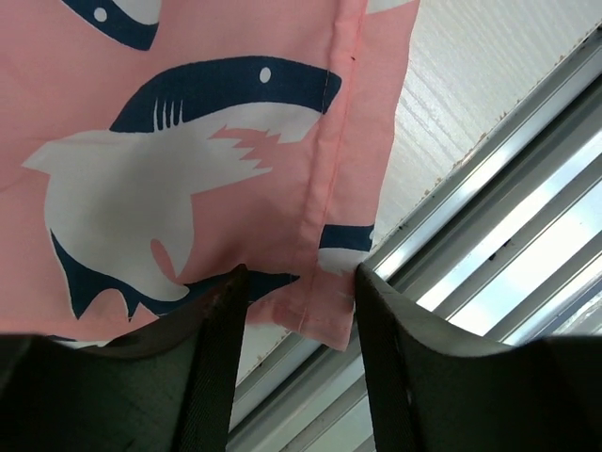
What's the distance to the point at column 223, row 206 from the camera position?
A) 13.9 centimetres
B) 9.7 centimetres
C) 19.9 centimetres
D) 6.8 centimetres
A
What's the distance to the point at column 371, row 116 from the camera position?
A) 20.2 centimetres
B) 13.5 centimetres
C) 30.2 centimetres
B
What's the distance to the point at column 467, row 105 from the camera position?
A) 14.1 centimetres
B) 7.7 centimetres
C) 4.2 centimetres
A
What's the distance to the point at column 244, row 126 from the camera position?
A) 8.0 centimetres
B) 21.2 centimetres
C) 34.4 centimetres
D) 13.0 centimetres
D
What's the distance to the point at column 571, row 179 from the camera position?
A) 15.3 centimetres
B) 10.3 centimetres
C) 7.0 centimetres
A
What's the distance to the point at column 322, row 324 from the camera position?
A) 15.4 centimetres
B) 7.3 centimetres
A
